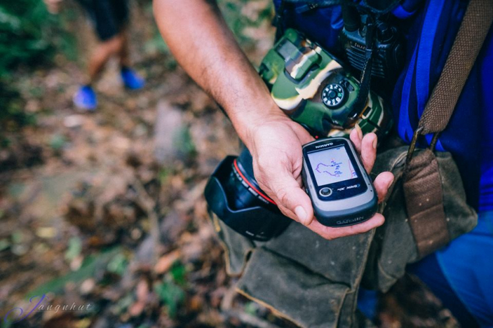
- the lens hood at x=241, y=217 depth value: 38.5 centimeters.
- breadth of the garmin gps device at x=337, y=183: 6.3 centimeters.
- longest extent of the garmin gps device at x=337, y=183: 9.4 centimeters.
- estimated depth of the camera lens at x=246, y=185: 40.1 centimeters.
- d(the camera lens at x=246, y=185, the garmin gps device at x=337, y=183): 10.2 centimeters.
